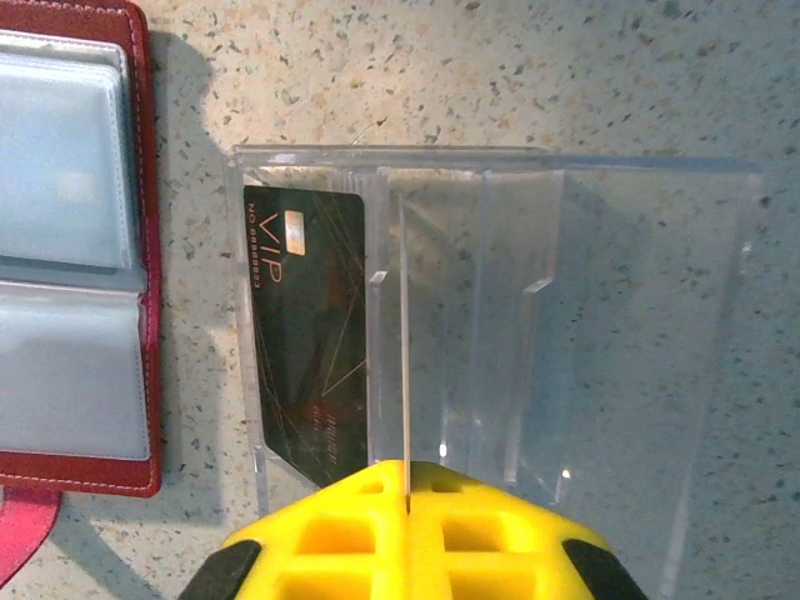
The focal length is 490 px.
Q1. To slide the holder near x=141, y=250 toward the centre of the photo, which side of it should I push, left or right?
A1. left

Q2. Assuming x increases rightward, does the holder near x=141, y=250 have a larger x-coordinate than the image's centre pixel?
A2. no

